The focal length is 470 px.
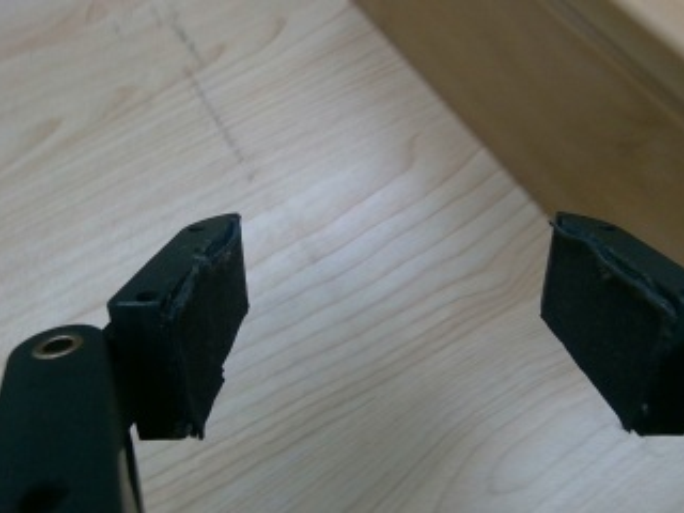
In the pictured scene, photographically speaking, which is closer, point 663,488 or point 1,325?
point 663,488

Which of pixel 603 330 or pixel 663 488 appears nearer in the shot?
pixel 603 330

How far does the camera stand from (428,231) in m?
0.184

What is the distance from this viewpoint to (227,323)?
9.7 cm

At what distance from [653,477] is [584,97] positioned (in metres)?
0.124

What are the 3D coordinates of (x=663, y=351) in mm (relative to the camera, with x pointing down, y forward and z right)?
(15, 71, 51)

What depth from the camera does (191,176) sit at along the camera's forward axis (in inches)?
7.92

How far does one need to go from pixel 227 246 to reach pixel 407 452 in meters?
0.099

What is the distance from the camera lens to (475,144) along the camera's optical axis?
19.9 cm

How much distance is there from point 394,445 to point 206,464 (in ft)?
0.206

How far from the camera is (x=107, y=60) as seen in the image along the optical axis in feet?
0.755

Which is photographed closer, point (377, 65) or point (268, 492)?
point (268, 492)

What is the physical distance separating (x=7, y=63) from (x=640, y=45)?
0.270 metres

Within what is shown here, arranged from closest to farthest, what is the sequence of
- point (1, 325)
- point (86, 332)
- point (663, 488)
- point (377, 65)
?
point (86, 332), point (663, 488), point (1, 325), point (377, 65)

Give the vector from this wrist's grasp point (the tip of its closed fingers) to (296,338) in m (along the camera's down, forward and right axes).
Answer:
(0.035, 0.063, -0.027)

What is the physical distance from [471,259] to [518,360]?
4.1 centimetres

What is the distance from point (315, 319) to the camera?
0.173 meters

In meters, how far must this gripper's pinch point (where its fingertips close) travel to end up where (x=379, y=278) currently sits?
0.072

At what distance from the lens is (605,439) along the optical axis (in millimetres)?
150

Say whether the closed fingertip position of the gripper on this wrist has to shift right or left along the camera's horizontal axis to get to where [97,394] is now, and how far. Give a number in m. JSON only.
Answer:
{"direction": "left", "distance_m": 0.042}

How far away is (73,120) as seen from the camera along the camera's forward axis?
0.217 meters

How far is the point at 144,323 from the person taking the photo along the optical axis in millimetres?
73

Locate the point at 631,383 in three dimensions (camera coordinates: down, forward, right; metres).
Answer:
(0.022, 0.078, 0.051)

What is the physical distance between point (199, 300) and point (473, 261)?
0.122 meters

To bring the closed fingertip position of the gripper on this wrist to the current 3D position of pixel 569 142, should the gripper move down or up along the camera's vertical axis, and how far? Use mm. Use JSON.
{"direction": "up", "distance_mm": 34}

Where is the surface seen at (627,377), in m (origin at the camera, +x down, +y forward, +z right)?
(0.021, 0.079, 0.051)

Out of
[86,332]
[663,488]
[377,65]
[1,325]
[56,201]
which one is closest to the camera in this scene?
[86,332]
